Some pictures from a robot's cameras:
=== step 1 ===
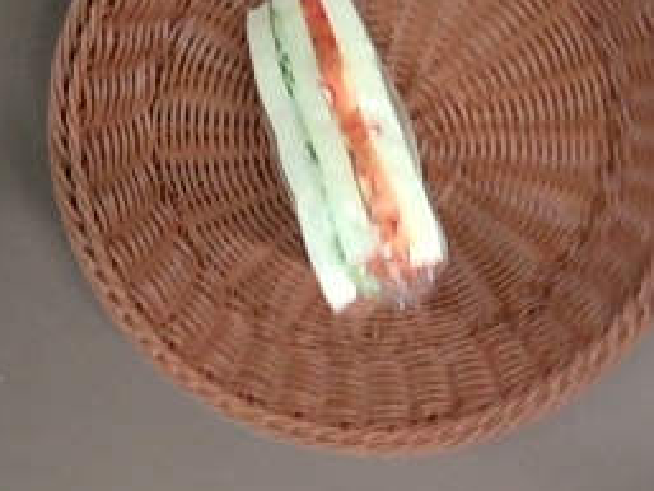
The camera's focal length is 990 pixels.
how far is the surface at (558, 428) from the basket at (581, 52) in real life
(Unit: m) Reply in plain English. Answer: From the basket at (581, 52) to the surface at (558, 428) it is 0.203 m.
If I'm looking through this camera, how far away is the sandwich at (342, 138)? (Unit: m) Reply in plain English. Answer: The range from the camera to the sandwich at (342, 138) is 0.397 m.
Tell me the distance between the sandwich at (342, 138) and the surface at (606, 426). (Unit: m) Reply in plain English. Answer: The vector from the sandwich at (342, 138) to the surface at (606, 426) has a length of 0.244 m.
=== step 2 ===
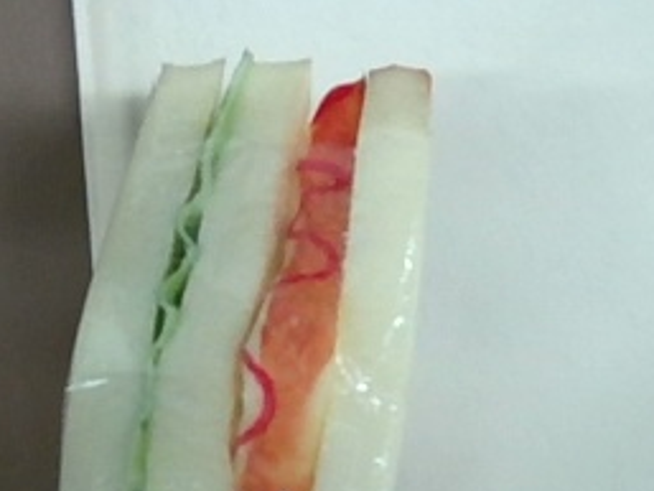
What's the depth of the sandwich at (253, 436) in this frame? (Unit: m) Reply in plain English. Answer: The estimated depth of the sandwich at (253, 436) from the camera is 0.117 m.
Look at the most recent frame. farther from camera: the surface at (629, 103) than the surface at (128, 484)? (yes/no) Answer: yes
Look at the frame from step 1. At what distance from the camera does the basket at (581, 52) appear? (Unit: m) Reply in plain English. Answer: The distance from the camera to the basket at (581, 52) is 0.464 m.
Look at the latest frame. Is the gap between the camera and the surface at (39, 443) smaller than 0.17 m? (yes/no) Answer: no
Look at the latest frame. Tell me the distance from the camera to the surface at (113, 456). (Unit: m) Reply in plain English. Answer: Measured from the camera, the surface at (113, 456) is 0.120 m away.
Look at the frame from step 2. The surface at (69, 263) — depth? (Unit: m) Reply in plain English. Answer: In camera coordinates, the surface at (69, 263) has a depth of 0.250 m.
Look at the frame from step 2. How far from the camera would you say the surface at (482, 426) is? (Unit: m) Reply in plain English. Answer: Along the camera's viewing axis, the surface at (482, 426) is 0.266 m out.
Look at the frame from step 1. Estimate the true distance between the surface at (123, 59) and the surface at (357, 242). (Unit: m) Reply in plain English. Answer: In the real scene, the surface at (123, 59) and the surface at (357, 242) are separated by 0.152 m, point to point.
